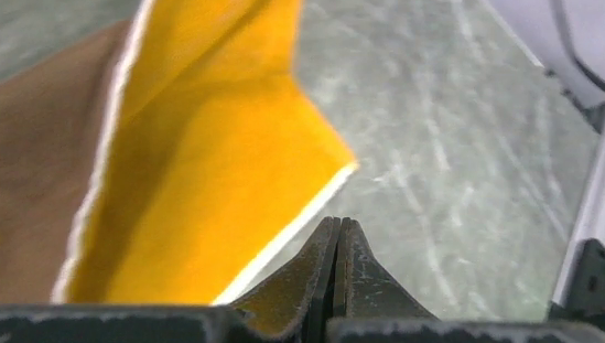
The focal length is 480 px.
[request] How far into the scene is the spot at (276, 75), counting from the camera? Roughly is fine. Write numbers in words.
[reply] Three hundred eight millimetres.
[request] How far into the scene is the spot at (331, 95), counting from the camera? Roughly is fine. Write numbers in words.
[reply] Three hundred twenty-nine millimetres.
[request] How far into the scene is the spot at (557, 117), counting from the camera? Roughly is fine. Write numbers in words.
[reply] Four hundred forty-two millimetres.
